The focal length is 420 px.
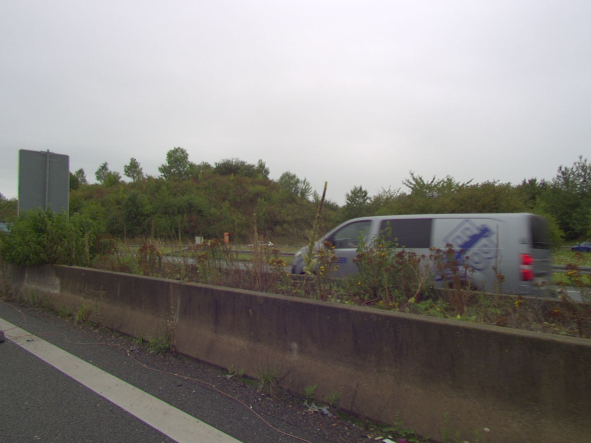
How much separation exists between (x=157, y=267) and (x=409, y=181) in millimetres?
39843

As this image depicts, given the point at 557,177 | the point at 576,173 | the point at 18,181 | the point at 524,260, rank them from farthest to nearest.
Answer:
1. the point at 557,177
2. the point at 576,173
3. the point at 18,181
4. the point at 524,260

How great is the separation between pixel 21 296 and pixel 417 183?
38.2 m

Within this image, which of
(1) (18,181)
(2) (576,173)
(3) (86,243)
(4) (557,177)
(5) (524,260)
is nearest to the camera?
(5) (524,260)

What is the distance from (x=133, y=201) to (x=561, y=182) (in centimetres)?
6822

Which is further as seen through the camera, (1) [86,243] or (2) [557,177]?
(2) [557,177]

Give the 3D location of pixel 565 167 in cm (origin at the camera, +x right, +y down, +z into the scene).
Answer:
(4179, -814, 6687)

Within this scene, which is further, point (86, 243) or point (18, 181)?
point (18, 181)

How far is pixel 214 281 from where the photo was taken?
6.76m

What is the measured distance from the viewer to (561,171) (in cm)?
6609

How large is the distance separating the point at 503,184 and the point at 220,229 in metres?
47.3

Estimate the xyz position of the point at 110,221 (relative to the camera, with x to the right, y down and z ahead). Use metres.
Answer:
(-30.95, 0.03, 69.80)

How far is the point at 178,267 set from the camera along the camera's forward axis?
7.47 meters

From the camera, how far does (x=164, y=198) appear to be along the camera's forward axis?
72891mm

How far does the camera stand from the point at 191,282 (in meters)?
6.70

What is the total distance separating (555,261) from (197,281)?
5268 mm

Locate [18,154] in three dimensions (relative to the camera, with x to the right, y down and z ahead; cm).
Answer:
(-739, -175, 1105)

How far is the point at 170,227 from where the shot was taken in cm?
6962

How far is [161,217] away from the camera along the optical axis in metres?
70.6

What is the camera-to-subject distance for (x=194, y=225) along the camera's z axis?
70021mm

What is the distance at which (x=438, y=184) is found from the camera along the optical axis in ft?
141

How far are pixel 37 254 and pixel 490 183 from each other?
3289cm

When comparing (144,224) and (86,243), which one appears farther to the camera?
(144,224)
